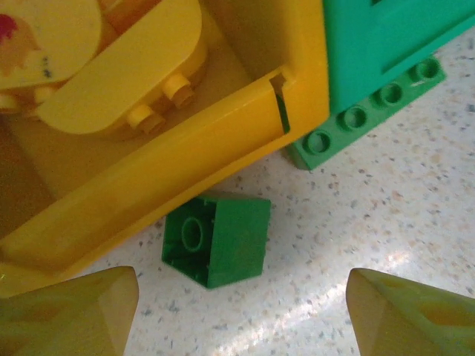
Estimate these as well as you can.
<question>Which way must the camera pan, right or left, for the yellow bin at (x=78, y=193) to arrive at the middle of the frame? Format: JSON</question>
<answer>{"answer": "left"}</answer>
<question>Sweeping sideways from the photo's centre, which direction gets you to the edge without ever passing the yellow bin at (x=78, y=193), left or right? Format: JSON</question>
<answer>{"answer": "right"}</answer>
